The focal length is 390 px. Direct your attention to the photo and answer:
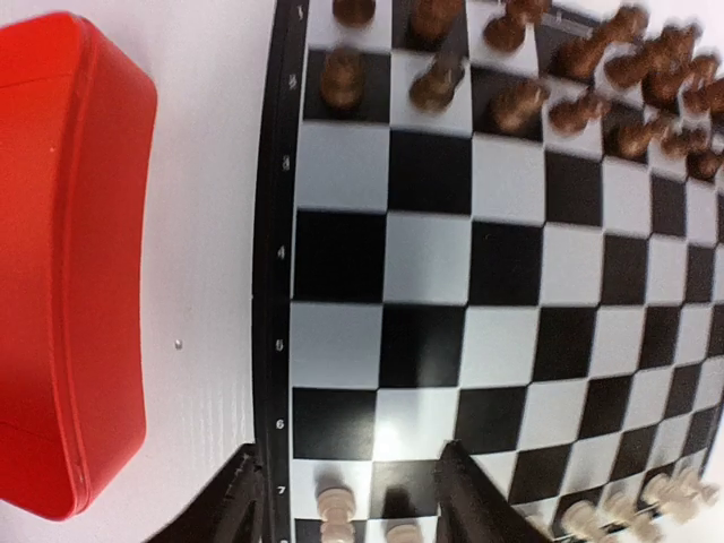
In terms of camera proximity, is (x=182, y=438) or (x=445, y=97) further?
(x=182, y=438)

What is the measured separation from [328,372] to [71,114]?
0.12 m

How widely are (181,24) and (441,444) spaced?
0.705ft

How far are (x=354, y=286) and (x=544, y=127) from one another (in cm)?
10.0

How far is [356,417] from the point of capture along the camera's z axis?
5.42 inches

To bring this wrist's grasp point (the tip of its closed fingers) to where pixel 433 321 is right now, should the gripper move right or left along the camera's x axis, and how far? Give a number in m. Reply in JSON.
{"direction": "right", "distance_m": 0.030}

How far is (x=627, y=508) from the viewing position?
138 millimetres

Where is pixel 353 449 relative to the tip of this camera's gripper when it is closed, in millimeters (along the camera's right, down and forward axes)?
(1, 19, 45)

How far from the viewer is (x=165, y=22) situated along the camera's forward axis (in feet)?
0.46

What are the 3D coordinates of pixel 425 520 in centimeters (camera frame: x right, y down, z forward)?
(3.3, 11.3, 14.2)

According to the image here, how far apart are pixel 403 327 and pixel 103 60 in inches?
5.54

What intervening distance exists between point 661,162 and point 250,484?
21.1 centimetres

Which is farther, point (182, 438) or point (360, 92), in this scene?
point (182, 438)

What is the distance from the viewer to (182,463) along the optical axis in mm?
150

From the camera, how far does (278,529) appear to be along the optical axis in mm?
139

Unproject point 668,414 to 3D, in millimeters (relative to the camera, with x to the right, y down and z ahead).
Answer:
(172, 81, 148)

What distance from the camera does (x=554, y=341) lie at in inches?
5.54

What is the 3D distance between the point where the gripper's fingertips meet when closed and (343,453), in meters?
0.05

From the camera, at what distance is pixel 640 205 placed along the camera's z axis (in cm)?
14.1

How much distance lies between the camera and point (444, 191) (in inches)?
5.33

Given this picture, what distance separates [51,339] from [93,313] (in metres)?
0.02

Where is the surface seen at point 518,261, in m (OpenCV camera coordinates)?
(0.064, -0.001, 0.138)

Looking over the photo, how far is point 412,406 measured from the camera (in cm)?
13.9

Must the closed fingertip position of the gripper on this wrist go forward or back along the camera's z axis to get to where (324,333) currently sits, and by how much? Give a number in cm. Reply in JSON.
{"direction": "forward", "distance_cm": 4.3}
